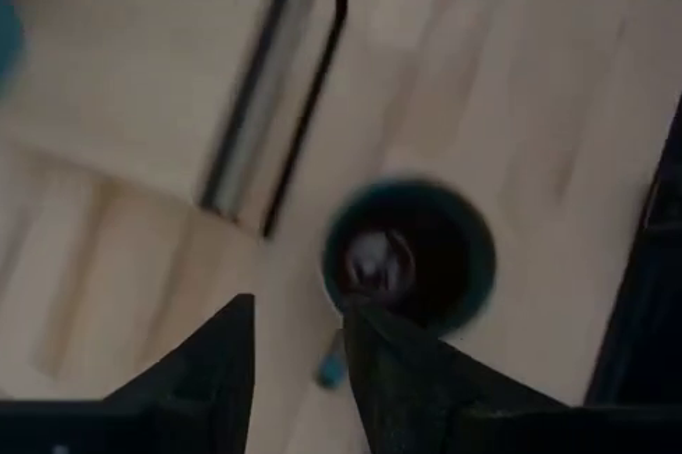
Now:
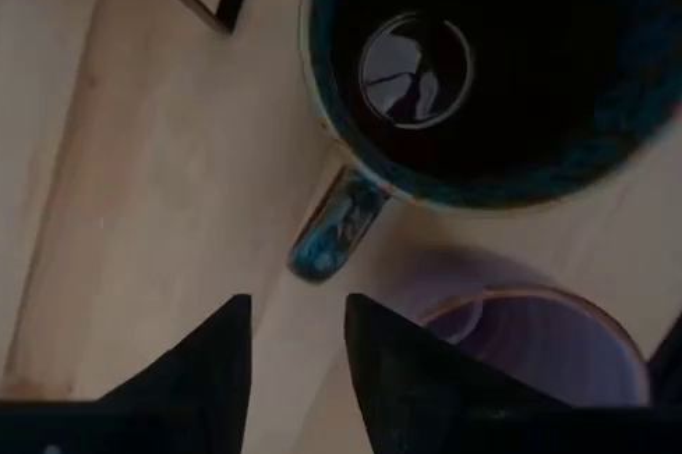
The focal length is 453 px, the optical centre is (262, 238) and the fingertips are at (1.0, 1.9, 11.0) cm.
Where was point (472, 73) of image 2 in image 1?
[413, 263]
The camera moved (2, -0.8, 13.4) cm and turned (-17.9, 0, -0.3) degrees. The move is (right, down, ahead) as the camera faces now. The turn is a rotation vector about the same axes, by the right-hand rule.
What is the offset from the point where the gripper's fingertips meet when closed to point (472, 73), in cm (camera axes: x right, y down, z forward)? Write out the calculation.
Same point in image 1: (413, 263)
Lens distortion: small
With the camera's turn undone = (413, 263) rotated by (17.9, 0, 0.3) degrees = (418, 120)
Parallax in x = 418 − 472 = -54 px
Pixels from centre = 418 − 262 = 156 px
Depth = (focal length × move right − pixels from centre × move ahead) / parallax = (453 × 2 − 156 × 13.4) / (-54) = (906 − 2090.4) / (-54) = -1184.4 / (-54) = 21.9 cm
Right of the camera = (x − centre x) × depth / focal length = (472 − 262) × 21.9 / 453 = 10.2 cm
Down from the camera = (y − centre y) × depth / focal length = (73 − 238) × 21.9 / 453 = -8.0 cm
From the fingertips = (right, down, depth) − fingertips = (10.2, -8.0, 21.9) − (1.0, 1.9, 11.0) = (9.2, -9.9, 10.9) cm
Between the fingers? no
